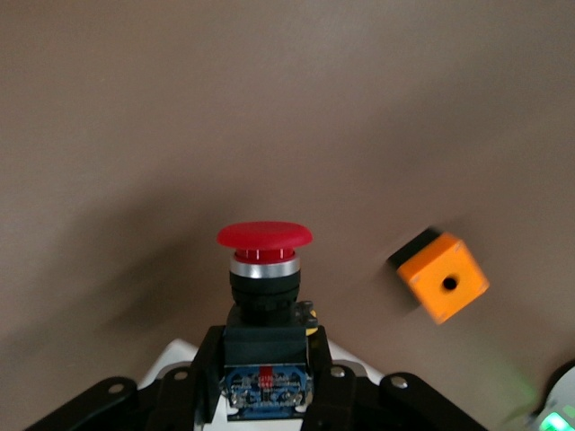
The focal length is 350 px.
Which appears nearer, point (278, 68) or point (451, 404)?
point (451, 404)

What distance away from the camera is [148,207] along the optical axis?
1.287 ft

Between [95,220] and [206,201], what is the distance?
0.124 meters

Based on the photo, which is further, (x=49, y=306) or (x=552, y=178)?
(x=552, y=178)

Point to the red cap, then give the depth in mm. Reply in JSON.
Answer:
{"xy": [264, 234], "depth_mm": 137}

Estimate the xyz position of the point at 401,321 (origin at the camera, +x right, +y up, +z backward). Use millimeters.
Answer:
(154, -144, -479)

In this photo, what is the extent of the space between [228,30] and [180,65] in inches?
2.44

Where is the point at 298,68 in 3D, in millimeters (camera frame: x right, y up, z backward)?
(10, 161, -376)

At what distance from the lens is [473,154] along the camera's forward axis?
1.413ft

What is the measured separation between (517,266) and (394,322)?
192 millimetres

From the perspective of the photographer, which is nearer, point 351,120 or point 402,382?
point 402,382

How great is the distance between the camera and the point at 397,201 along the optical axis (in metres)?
0.433

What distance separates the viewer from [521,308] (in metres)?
0.505

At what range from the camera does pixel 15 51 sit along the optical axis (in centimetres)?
33.6

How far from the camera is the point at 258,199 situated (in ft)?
1.337

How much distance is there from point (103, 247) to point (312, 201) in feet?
0.810

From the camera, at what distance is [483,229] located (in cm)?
46.1

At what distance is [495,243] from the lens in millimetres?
469
